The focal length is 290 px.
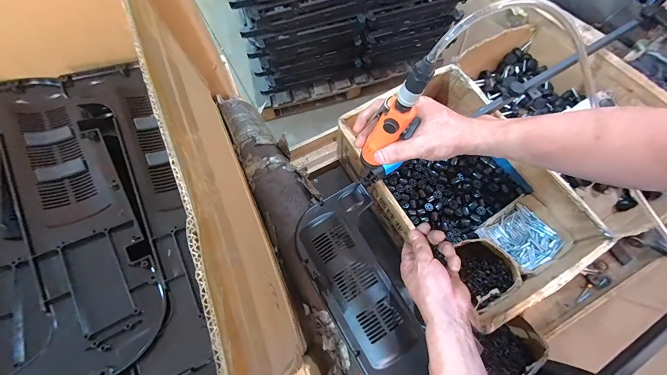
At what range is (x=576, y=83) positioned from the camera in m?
0.822

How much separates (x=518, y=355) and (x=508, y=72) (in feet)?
2.537

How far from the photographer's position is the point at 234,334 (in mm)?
221

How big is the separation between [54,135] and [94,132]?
55mm

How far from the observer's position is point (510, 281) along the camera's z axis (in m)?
0.636

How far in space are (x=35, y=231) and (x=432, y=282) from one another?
0.526 m

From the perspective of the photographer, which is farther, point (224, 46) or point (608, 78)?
point (224, 46)

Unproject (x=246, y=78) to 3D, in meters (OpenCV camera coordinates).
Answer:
(-0.550, -0.689, 1.834)

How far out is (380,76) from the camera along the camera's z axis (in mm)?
1669

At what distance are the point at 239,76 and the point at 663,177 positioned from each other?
1942 mm

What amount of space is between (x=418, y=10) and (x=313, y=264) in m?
1.500

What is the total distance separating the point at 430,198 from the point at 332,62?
1.041m

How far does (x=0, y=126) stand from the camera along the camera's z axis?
17.01 inches

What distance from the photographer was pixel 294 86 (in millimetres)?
1559

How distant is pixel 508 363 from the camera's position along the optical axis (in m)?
0.630

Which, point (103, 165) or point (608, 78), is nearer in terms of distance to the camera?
point (103, 165)

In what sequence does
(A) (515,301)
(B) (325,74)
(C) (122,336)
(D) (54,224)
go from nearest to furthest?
(C) (122,336), (D) (54,224), (A) (515,301), (B) (325,74)

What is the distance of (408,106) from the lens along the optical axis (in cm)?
33.0

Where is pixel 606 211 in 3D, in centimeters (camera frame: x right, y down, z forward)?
(70.9, 6.2, 75.6)

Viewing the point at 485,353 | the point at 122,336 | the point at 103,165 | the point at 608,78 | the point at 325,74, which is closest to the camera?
the point at 122,336

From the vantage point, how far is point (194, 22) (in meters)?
0.559

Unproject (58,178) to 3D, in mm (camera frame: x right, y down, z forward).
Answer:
(-397, -13, 421)

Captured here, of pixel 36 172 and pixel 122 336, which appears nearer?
pixel 122 336
